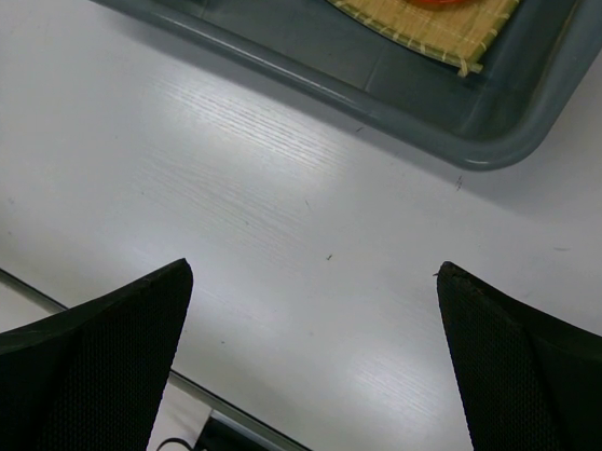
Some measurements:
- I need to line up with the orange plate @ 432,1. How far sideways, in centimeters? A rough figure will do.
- 10 cm to the right
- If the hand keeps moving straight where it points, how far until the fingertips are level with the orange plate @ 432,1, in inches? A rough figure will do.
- 13 in
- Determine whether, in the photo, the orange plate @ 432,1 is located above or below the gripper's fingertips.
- above
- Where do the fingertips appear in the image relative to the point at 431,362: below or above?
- above
